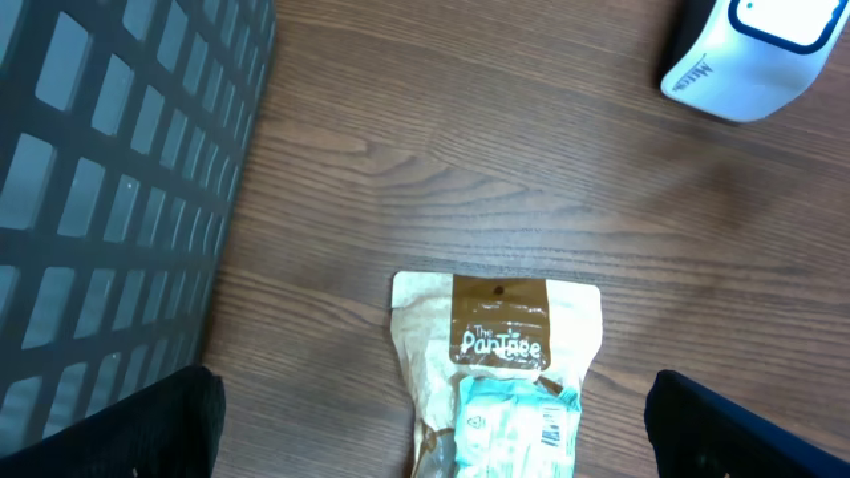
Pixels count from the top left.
Along the gripper's axis, how far is the snack pouch at pixel (497, 337) ahead of the jaws, in centimetres?
16.5

Where does the snack pouch at pixel (497, 337) sit, left or right, with respect to the gripper?
right

